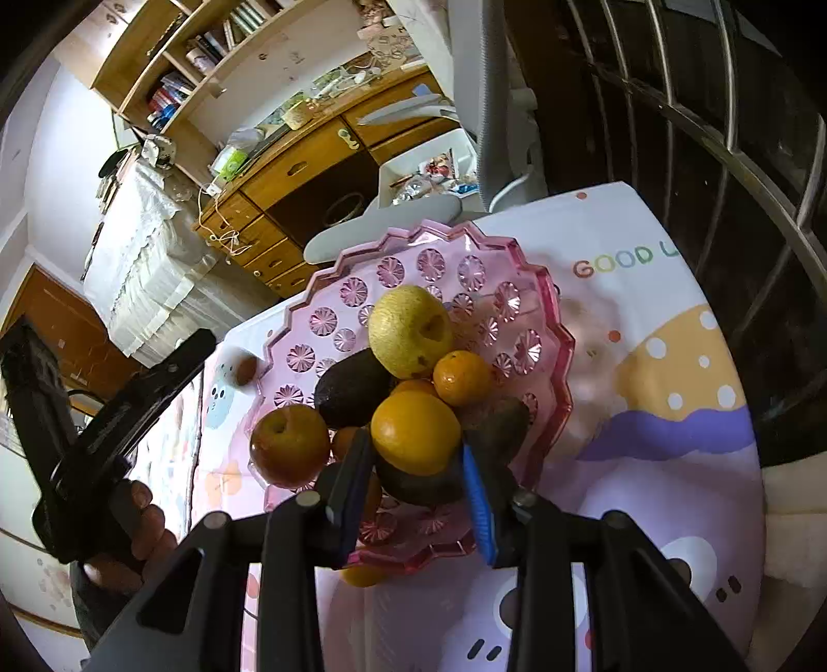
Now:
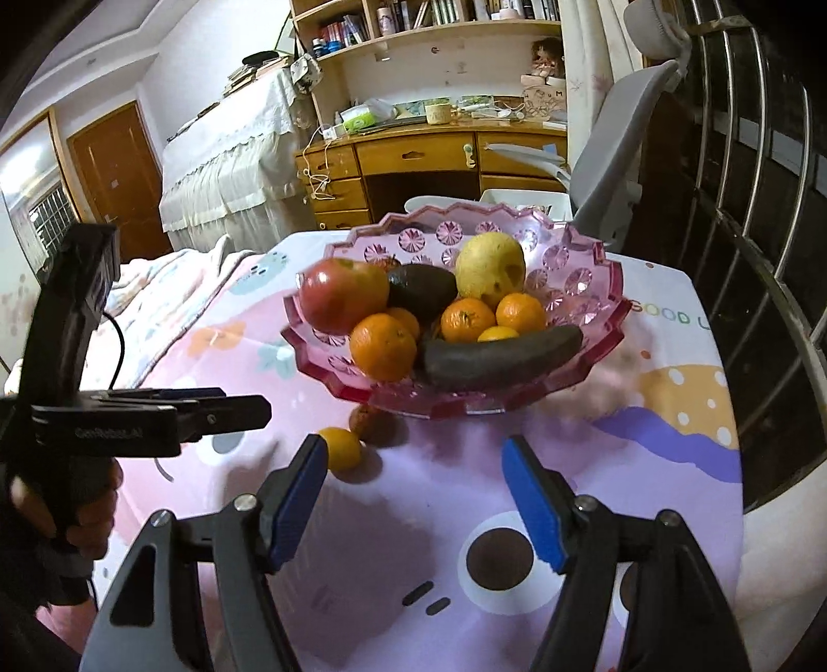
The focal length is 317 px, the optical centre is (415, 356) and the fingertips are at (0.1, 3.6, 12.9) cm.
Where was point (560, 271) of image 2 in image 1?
[483, 290]
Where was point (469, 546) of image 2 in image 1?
[499, 605]
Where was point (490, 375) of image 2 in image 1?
[458, 485]
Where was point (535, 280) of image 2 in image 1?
[462, 307]
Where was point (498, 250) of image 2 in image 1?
[402, 324]
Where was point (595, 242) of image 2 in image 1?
[506, 237]
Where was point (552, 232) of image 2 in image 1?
[455, 243]
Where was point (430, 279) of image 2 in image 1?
[356, 368]
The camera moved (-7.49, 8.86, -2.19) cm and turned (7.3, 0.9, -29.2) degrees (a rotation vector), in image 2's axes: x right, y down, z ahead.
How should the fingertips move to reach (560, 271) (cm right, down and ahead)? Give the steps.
In image 1: (483, 290)
Lens distortion: too large to triangulate
Depth by eye: about 26.6 cm
Right of the camera: about 13.6 cm
Down from the camera: about -7.9 cm
From the fingertips = (right, down, depth) - fingertips = (13.6, -7.9, 26.6) - (0.1, 3.6, 12.9) = (13.5, -11.5, 13.7) cm
Would closing now pinch that exact spot? no
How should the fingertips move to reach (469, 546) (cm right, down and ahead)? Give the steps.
In image 1: (499, 605)
Lens distortion: too large to triangulate
Depth by eye: about 16.4 cm
Right of the camera: about 3.3 cm
Down from the camera: about 11.4 cm
From the fingertips = (right, down, depth) - fingertips = (3.3, 11.4, 16.4) - (0.1, 3.6, 12.9) = (3.2, 7.8, 3.5) cm
Would closing now pinch that exact spot? no
